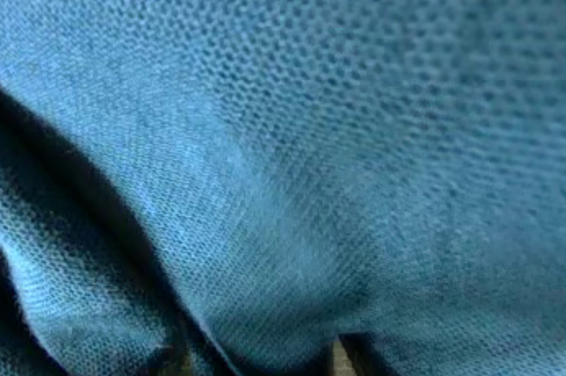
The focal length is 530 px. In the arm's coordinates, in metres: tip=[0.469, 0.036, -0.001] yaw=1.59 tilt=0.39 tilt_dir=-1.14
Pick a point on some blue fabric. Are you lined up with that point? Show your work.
Blue fabric: pixel (256, 115)
Spot straight below the gripper: (273, 358)
Offset right in the image ≈ -0.002 m
Offset up in the image ≈ 0.050 m
Image right, in the arm's axes = (cos(yaw), sin(yaw)) = (cos(1.59), sin(1.59)) = (-0.019, 1.000)
Image up, in the arm's axes = (-sin(yaw), cos(yaw)) = (-1.000, -0.019)
Move = offset right · image right + offset up · image up = -0.002 · (-0.019, 1.000) + 0.050 · (-1.000, -0.019) = (-0.050, -0.003) m
Goal = tip + move = (0.469, 0.036) + (-0.050, -0.003) = (0.419, 0.033) m
Length of the move = √((-0.050)² + (-0.003)²) = 0.050 m
Lined up (within 0.02 m)? 0.050 ≥ 0.02, so no
